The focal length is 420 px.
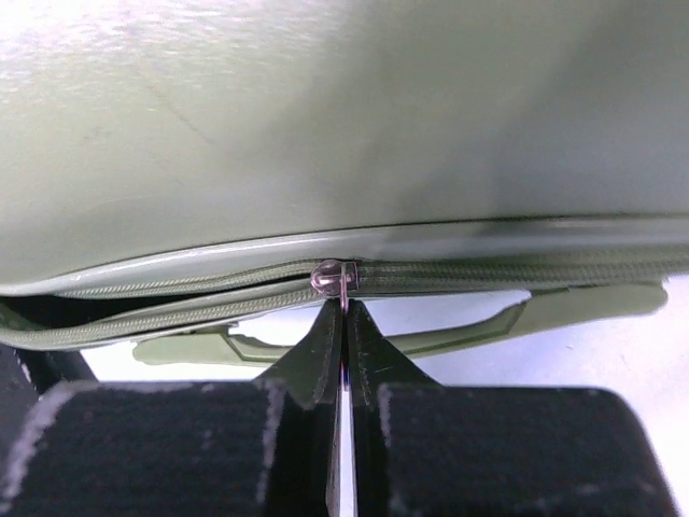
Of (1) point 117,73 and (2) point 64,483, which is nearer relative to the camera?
(2) point 64,483

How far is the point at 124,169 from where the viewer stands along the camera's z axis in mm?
124

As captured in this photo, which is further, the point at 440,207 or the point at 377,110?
the point at 440,207

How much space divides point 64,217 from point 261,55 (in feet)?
0.308

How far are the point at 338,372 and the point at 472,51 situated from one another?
0.077m

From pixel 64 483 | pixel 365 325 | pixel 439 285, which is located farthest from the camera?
pixel 439 285

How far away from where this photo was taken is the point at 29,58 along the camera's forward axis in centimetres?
9.5

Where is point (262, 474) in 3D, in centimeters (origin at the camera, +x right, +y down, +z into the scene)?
(-0.7, 1.7, 3.3)

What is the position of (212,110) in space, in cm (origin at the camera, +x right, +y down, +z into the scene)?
(-3.4, -3.6, 10.7)

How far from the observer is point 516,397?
0.114ft

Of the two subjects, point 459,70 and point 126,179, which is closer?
point 459,70

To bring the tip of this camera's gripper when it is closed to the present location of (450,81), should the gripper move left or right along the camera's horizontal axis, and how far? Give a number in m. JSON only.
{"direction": "right", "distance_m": 0.026}

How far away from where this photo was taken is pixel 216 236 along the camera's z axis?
0.484 feet

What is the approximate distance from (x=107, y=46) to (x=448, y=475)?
0.107 m

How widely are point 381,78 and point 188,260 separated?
9.9 cm

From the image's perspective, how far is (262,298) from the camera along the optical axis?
170 millimetres

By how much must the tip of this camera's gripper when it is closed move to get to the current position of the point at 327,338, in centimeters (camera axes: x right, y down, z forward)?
(-0.3, 0.4, -4.4)

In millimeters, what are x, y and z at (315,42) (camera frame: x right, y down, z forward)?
(-7, -45, 91)

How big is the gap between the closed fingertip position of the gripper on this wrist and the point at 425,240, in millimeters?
36

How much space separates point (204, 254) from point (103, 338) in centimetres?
8.5

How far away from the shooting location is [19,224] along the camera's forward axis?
14.3 cm

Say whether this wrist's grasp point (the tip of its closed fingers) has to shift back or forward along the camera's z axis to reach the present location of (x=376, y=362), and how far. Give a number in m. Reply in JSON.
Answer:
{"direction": "back", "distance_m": 0.059}

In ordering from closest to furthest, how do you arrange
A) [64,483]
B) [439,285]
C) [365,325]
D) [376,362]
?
1. [64,483]
2. [376,362]
3. [365,325]
4. [439,285]

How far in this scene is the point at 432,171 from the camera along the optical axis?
12.3 centimetres

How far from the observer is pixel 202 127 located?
4.37 inches

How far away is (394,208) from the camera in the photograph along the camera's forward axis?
13.5cm
